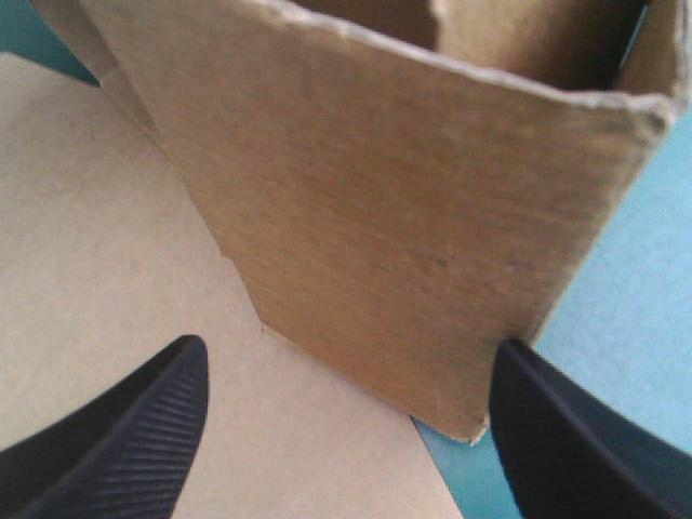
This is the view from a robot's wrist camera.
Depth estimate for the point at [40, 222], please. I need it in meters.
About 0.316 m.
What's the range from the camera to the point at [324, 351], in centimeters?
About 22.3 cm.
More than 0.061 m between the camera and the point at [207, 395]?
Yep.
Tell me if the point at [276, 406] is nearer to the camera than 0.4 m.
Yep.
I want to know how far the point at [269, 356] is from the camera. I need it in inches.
About 10.1 in.
